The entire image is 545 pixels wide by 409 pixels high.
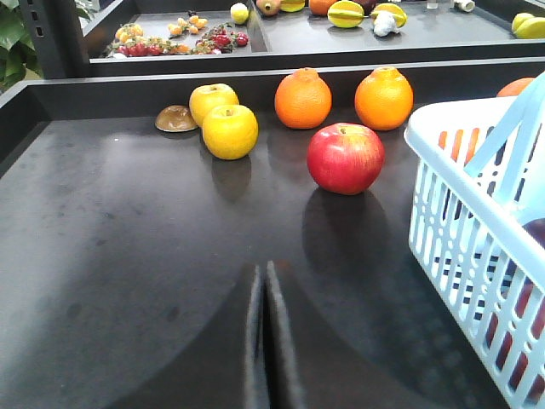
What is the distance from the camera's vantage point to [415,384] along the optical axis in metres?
0.33

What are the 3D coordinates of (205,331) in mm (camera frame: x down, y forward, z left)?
(28, 81, 10)

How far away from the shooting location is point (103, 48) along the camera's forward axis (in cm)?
121.8

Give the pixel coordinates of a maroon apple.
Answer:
(536, 232)

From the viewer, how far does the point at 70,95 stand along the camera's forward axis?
0.73 metres

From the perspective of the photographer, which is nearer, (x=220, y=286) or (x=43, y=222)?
(x=220, y=286)

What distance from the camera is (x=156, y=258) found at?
45.0 cm

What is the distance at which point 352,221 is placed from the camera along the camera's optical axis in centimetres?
49.1

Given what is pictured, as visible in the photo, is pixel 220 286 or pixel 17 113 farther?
pixel 17 113

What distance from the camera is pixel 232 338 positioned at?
79 mm

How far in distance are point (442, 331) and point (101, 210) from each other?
1.314 ft

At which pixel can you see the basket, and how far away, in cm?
(443,169), 32.1 cm

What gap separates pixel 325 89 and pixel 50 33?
0.47m

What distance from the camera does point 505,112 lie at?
34.1cm

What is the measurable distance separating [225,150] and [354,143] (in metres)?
0.19

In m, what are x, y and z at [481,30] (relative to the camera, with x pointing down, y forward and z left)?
(-0.470, 1.270, -0.666)

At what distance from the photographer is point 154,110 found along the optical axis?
0.75m

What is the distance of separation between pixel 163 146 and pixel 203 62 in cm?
27.3
